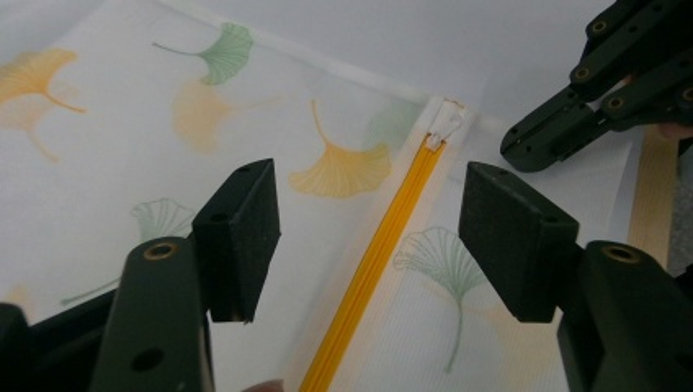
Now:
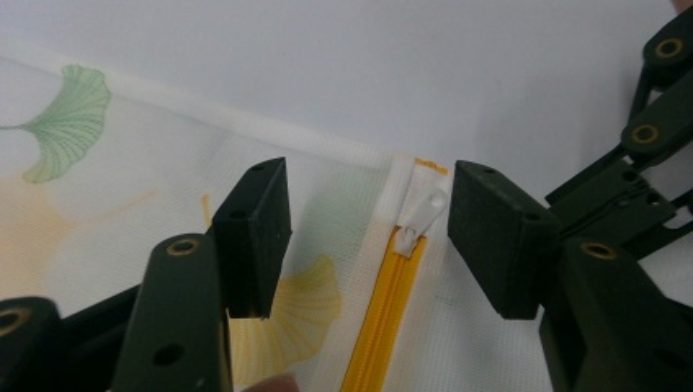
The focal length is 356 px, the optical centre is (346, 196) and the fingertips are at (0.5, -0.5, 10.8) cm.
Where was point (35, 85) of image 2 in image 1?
[203, 32]
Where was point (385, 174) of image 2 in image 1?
[422, 107]
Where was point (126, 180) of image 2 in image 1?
[262, 89]
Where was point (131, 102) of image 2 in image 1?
[265, 47]
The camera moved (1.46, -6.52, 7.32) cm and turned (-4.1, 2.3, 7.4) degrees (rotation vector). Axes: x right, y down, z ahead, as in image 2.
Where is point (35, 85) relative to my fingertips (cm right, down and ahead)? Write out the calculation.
In image 1: (203, 32)
Lens distortion: small
With the camera's turn undone = (203, 32) rotated by (4.1, -2.3, -7.4) degrees = (158, 19)
Disparity in x = 158 - 35 = 123 px
Pixels from centre = 158 - 346 = -188 px
Depth = (focal length · move right - pixels from centre · move ahead) / disparity = (356 · 1.46 - (-188) · 7.32) / 123 = (519.76 - (-1376.16)) / 123 = 1895.92 / 123 = 15.4 cm
Right of the camera = (x - centre x) · depth / focal length = (35 - 346) · 15.4 / 356 = -13.5 cm
Down from the camera = (y - centre y) · depth / focal length = (85 - 196) · 15.4 / 356 = -4.8 cm
Offset = (right, down, depth) - fingertips = (-13.5, -4.8, 15.4) - (0.5, -0.5, 10.8) = (-14.0, -4.3, 4.6) cm
Between the fingers? no
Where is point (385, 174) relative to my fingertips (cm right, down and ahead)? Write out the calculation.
In image 1: (422, 107)
Lens distortion: small
With the camera's turn undone = (422, 107) rotated by (4.1, -2.3, -7.4) degrees = (395, 72)
Disparity in y = 72 - 174 = -102 px
Pixels from centre = 72 - 196 = -124 px
Depth = (focal length · move down - pixels from centre · move ahead) / disparity = (356 · (-6.52) - (-124) · 7.32) / (-102) = (-2321.12 - (-907.68)) / (-102) = -1413.44 / (-102) = 13.9 cm
Right of the camera = (x - centre x) · depth / focal length = (385 - 346) · 13.9 / 356 = 1.5 cm
Down from the camera = (y - centre y) · depth / focal length = (174 - 196) · 13.9 / 356 = -0.9 cm
Offset = (right, down, depth) - fingertips = (1.5, -0.9, 13.9) - (0.5, -0.5, 10.8) = (1.0, -0.4, 3.1) cm
Between the fingers? no
